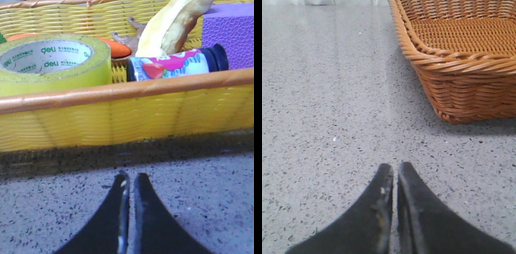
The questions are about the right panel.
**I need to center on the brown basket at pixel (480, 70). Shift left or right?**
Right!

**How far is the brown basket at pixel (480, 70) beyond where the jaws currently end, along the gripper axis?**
7.0 cm forward.

